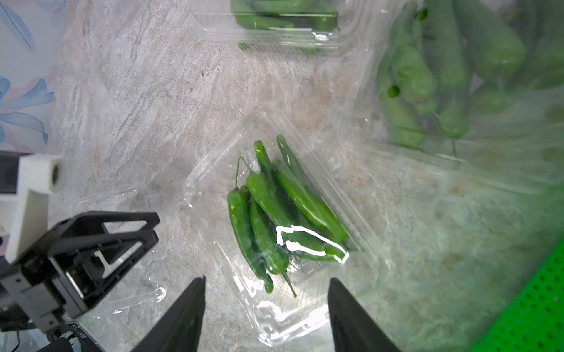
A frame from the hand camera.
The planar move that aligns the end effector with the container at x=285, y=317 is 14 millimeters right and 155 millimeters down.
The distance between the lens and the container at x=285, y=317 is 232 millimeters.
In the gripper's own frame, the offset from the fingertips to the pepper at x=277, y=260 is 3 millimeters right, 70 millimeters down and 78 millimeters forward.
